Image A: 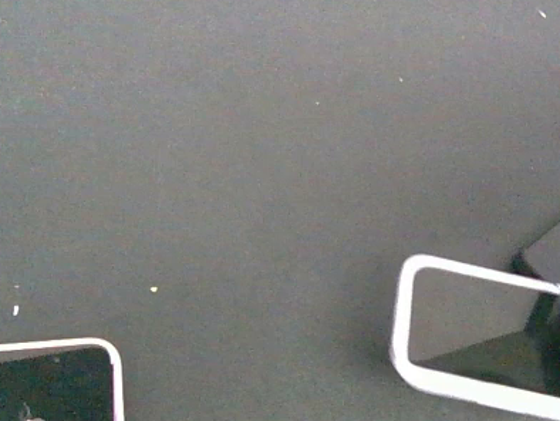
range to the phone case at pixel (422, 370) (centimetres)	31.3
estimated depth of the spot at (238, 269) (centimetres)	34.0
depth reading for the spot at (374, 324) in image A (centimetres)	33.5
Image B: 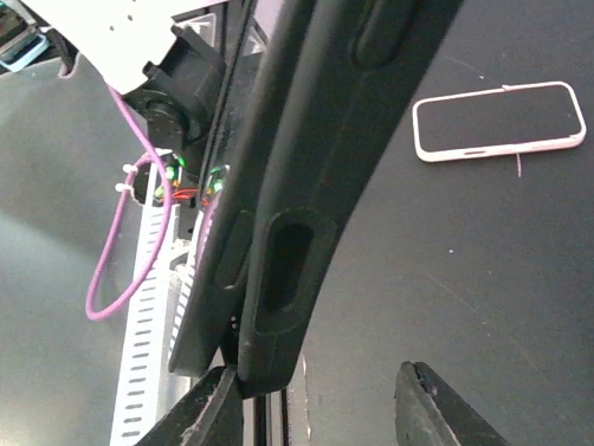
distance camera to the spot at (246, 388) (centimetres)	8.9
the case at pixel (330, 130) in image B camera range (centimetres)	5.5
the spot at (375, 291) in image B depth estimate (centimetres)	39.7
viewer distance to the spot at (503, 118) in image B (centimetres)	43.9
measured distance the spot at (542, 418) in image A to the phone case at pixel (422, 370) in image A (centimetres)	8.2
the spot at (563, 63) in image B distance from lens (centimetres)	46.8
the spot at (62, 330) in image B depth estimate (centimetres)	46.3
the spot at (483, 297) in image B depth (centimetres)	36.9
